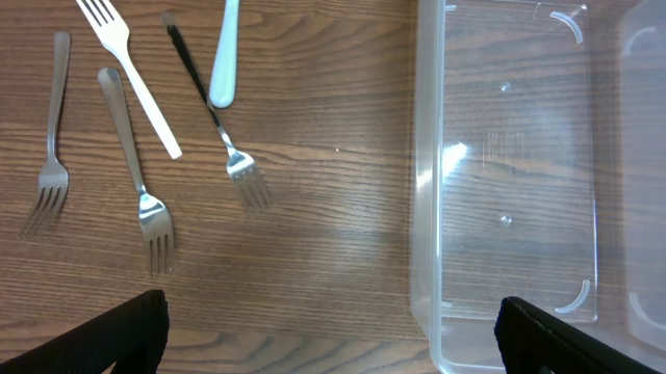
(1) I need to center on the white plastic fork at x=109, y=26. Shift left or right?
Solution: Left
(2) How far in the gripper's pointing direction does the white plastic fork at x=109, y=26 lie beyond the fingertips? Roughly is fine.
Solution: 26cm
(3) Vertical misalignment, gripper frame, to the white plastic fork at x=109, y=26: how much and which way? Roughly is fine.
Solution: Up: 7cm
